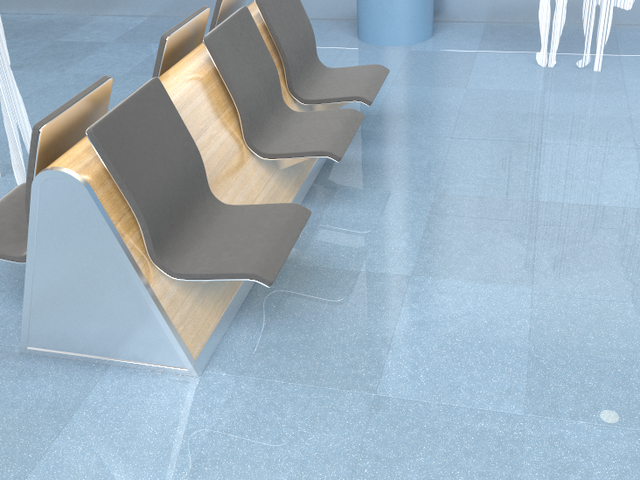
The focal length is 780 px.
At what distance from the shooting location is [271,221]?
9.36ft

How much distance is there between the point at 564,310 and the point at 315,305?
965mm

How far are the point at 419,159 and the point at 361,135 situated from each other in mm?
461

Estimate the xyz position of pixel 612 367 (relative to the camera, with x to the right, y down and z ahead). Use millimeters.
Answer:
(1014, 442, 2664)

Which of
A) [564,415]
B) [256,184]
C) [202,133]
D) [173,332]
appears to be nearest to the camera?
[564,415]

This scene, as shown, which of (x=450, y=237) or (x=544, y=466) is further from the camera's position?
(x=450, y=237)

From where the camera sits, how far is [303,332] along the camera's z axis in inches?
116

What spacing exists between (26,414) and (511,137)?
2.93 meters

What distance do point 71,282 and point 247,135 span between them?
1090mm

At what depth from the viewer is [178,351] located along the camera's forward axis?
8.89ft

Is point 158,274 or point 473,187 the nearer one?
point 158,274

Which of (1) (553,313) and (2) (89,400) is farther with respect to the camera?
(1) (553,313)

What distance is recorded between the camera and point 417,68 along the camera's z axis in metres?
5.42

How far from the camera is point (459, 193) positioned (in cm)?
381

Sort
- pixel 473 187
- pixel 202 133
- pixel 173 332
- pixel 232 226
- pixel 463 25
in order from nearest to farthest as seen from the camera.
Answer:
pixel 173 332
pixel 232 226
pixel 202 133
pixel 473 187
pixel 463 25

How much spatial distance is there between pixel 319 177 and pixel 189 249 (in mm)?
1429

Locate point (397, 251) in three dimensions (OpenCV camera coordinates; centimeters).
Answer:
(34, 5, 339)

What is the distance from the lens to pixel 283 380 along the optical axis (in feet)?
8.89

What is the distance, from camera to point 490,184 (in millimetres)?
3874

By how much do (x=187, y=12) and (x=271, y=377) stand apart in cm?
496

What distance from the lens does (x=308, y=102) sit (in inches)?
156

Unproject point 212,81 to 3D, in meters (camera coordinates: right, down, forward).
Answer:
(-0.46, -0.67, 3.30)

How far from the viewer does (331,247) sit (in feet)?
11.3
